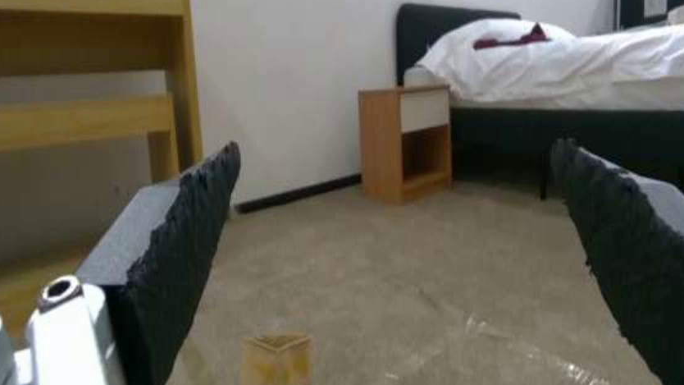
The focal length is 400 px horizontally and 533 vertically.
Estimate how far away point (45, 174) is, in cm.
155.9
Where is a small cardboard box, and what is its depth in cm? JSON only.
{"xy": [276, 367], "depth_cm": 81.1}
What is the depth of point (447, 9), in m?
2.827
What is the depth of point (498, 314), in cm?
104.8
